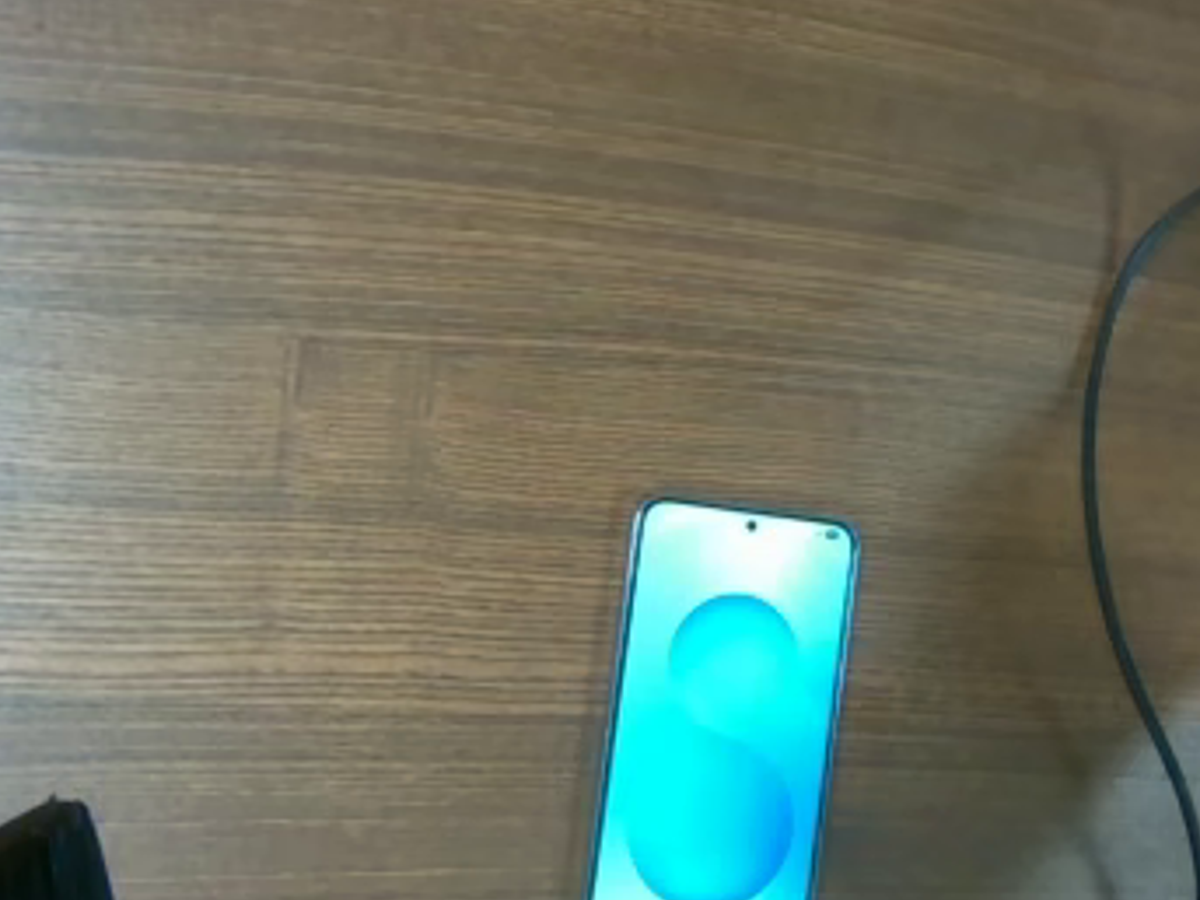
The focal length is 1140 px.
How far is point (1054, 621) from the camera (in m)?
0.379
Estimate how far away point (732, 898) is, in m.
0.338
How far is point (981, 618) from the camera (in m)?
0.372
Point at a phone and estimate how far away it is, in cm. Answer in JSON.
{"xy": [739, 576], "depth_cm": 34.2}
